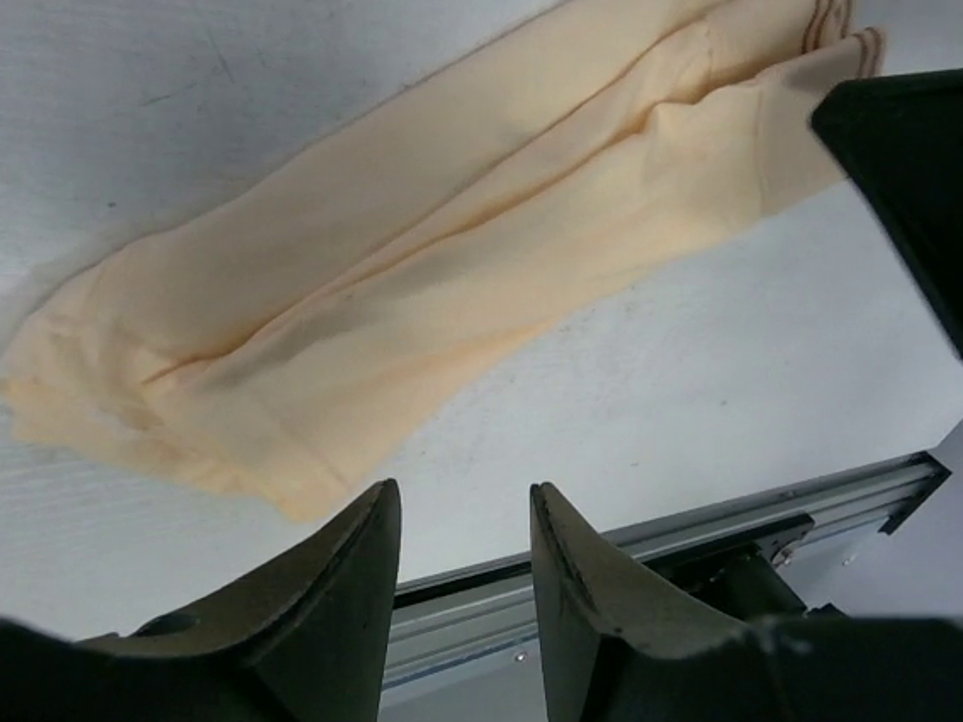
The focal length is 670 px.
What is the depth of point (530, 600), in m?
0.406
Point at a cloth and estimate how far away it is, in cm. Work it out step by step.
Position in the image: (260, 347)
Edges: (88, 456), (848, 34)
Span in pixels = sqrt((848 - 88)^2 + (456 - 34)^2) = 869 px
Physical span ≈ 24.6 cm
Distance from the camera = focal length * physical span / span in pixels = 670 * 24.6 / 869 = 19.0 cm
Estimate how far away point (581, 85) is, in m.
0.187
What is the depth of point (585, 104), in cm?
18.8
